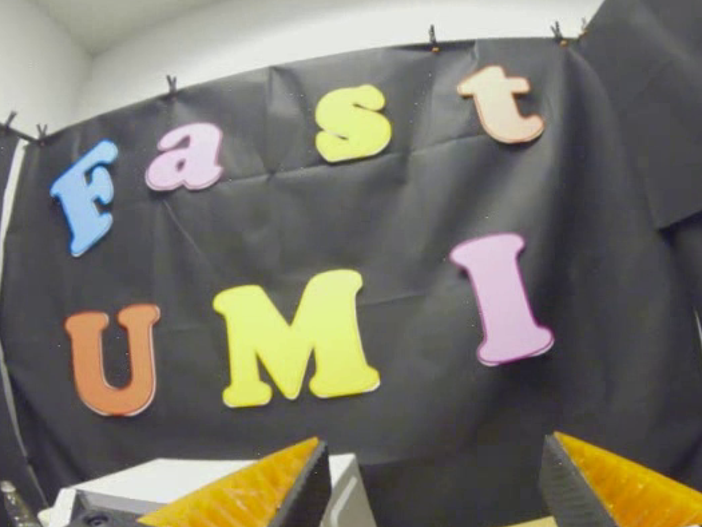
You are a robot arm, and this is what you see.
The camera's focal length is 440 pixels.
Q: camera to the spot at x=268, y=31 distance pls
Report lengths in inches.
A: roughly 62.6in
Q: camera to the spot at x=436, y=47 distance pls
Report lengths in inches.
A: roughly 42.7in
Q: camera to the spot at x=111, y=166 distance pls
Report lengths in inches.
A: roughly 43.6in
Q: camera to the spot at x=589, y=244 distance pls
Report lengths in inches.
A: roughly 33.2in
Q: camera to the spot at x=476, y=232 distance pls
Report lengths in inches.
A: roughly 35.4in
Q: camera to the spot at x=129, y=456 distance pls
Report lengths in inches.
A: roughly 34.5in
